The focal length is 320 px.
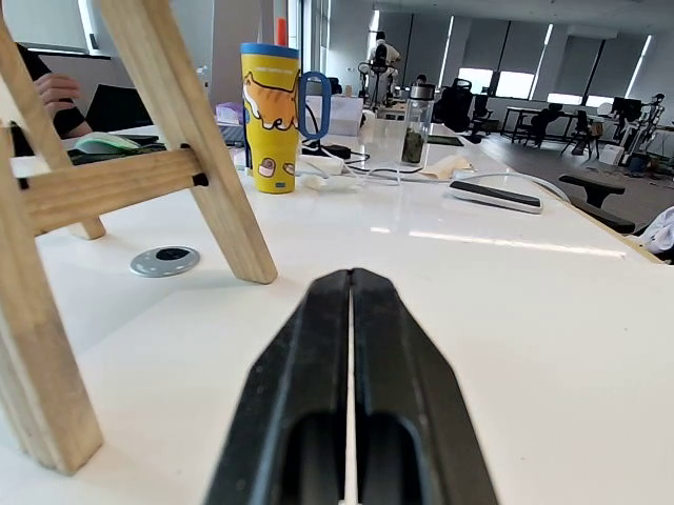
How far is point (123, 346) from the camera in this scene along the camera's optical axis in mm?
210

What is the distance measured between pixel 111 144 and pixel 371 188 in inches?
22.77

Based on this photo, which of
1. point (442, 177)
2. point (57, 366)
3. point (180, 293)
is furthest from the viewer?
point (442, 177)

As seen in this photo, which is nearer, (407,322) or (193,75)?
(407,322)

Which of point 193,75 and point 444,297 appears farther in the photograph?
point 444,297

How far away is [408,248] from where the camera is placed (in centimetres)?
37.7

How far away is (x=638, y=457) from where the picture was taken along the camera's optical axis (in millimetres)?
166

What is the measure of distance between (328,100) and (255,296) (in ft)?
1.279

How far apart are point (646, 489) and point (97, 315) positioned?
13.65 inches

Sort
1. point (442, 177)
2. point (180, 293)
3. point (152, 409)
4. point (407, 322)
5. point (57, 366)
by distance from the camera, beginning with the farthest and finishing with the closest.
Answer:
point (442, 177)
point (180, 293)
point (152, 409)
point (57, 366)
point (407, 322)

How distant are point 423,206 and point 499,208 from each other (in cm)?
13.5

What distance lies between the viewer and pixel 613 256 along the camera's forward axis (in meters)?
0.398

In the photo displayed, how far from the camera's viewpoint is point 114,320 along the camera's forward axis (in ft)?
0.757

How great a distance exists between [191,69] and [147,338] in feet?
0.571

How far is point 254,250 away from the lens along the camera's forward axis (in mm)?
266

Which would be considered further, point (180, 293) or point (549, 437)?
point (180, 293)

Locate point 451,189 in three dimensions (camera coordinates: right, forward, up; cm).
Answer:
(20.3, 59.2, 14.4)

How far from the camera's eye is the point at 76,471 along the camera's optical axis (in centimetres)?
14.2

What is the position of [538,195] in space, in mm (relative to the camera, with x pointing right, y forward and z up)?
(398, 649, 147)

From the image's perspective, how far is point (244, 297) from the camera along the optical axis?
0.267m

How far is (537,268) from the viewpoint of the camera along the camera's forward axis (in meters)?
0.355

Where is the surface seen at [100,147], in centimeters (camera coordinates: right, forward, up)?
(-52.4, 69.4, 26.0)

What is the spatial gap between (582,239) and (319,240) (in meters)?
0.367
